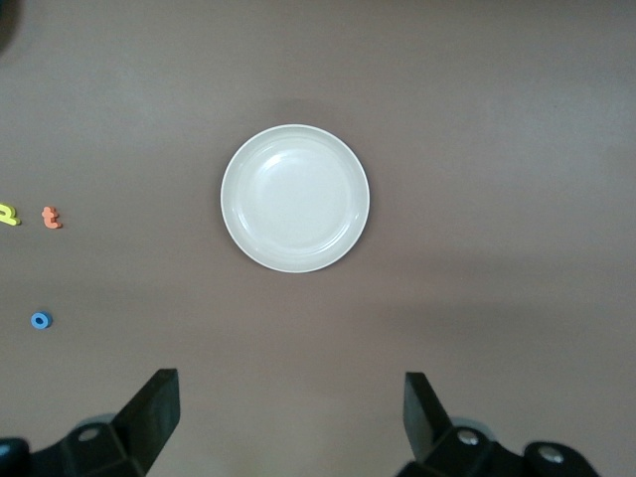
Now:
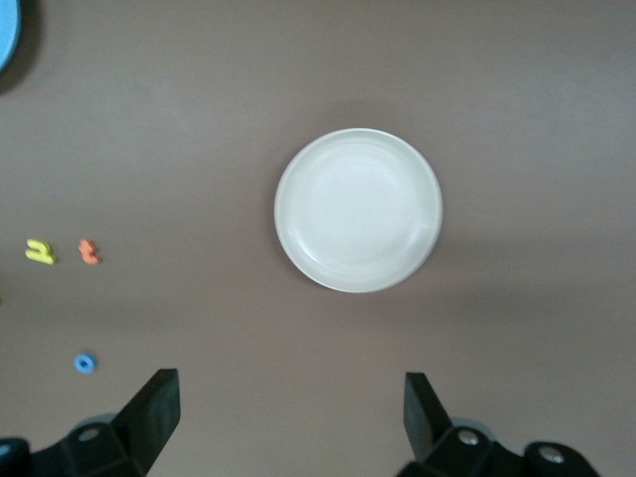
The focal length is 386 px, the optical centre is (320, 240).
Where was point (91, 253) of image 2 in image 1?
[53, 219]
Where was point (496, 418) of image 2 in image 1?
hidden
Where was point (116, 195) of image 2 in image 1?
[80, 168]
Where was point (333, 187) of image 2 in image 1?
[275, 176]
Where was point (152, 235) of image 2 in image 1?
[110, 206]
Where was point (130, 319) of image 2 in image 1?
[85, 283]
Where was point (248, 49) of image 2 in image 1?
[207, 45]
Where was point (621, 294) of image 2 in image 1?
[531, 293]
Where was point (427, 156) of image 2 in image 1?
[363, 155]
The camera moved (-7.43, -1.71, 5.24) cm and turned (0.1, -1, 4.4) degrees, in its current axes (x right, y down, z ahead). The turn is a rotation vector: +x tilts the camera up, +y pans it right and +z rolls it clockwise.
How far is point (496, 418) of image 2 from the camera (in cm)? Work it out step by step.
Match in image 1: hidden, so can't triangulate
Estimated depth: about 53.9 cm
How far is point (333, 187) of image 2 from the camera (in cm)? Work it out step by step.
Match in image 1: (275, 176)
Lens distortion: small
With the camera's turn undone = (275, 176) rotated by (-0.1, 1, -4.4) degrees = (277, 180)
Shift in x = 277 - 333 = -56 px
Pixels from centre = 277 - 320 = -43 px
Depth = (focal length * move right - pixels from centre * move ahead) / shift = (386 * (-7.43) - (-43) * 5.24) / (-56) = (-2867.98 - (-225.32)) / (-56) = -2642.66 / (-56) = 47.2 cm
